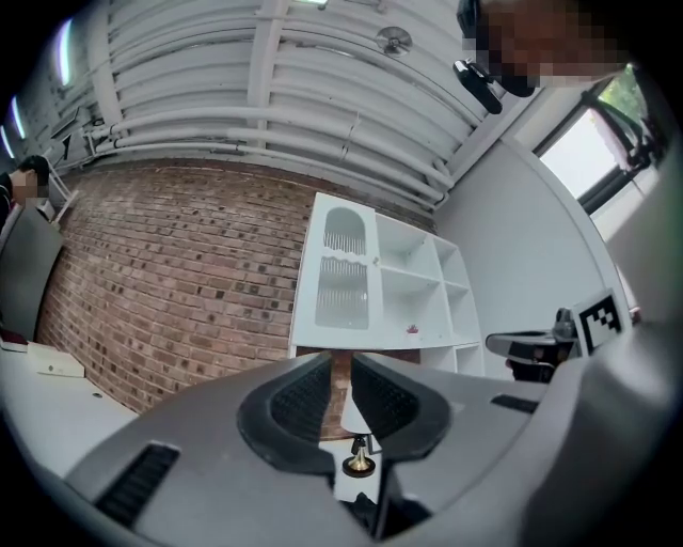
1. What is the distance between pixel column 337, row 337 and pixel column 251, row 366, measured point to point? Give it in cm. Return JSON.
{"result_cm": 46.4}
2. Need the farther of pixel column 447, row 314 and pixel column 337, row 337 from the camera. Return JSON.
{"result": "pixel column 447, row 314"}
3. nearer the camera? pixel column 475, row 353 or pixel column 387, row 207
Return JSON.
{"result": "pixel column 475, row 353"}
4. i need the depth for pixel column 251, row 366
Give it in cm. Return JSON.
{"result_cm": 60.3}
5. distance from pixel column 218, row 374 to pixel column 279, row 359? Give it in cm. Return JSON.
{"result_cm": 28.8}
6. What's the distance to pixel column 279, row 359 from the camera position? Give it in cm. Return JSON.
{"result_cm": 65.7}
